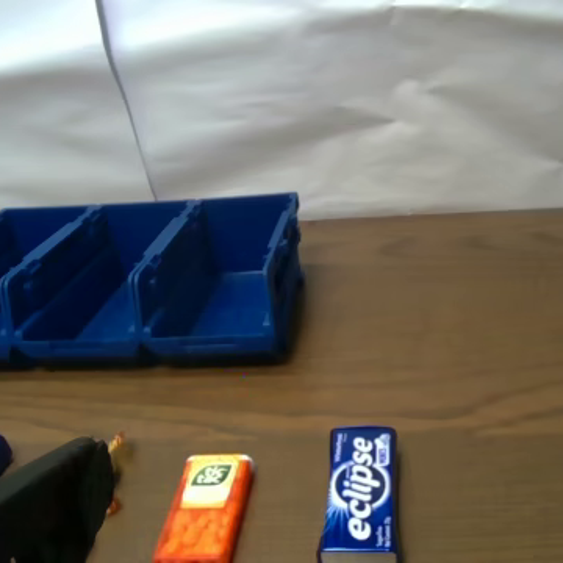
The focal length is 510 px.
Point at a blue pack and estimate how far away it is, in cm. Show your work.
Location: (362, 493)
Opposite edges: (329, 494), (396, 494)
Apparent size = 396 - 329 = 67 px
Actual size ≈ 3.3 cm
Depth = focal length * actual size / apparent size = 510 * 3.3 / 67 = 25.1 cm
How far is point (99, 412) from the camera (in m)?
0.36
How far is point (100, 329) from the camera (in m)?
0.45
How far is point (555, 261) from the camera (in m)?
0.50
